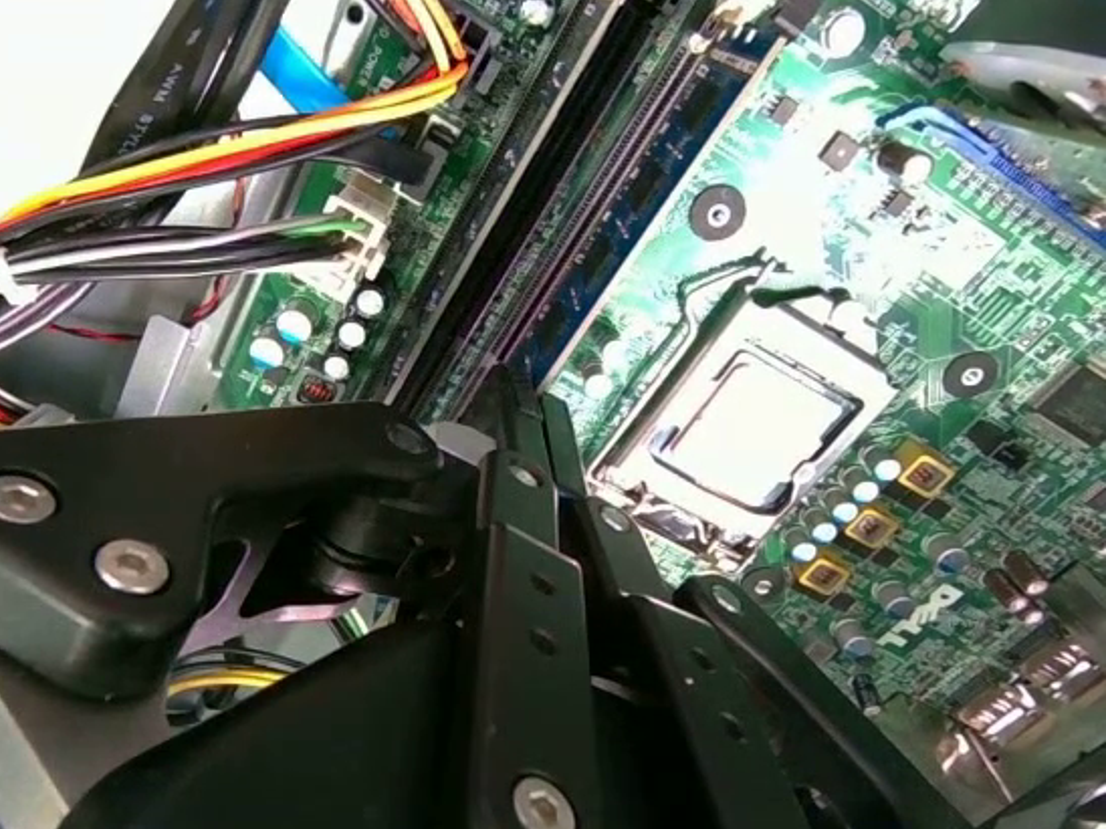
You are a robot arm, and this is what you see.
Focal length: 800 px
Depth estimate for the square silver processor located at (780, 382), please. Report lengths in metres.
0.186 metres.
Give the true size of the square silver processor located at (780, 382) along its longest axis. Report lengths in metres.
0.072 metres.
